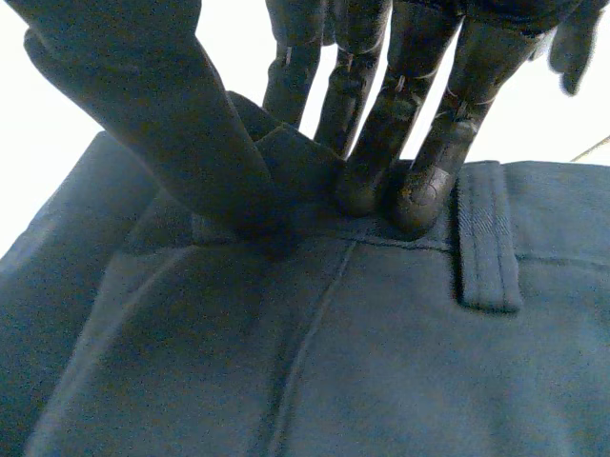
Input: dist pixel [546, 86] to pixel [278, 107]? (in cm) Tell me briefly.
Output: Somewhere around 68.8 cm.
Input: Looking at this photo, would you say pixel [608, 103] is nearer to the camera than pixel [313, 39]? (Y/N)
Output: N.
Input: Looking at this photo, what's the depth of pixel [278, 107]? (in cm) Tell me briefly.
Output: The camera is 15.4 cm from pixel [278, 107].
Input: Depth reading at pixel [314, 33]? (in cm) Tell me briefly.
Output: The camera is 14.7 cm from pixel [314, 33].
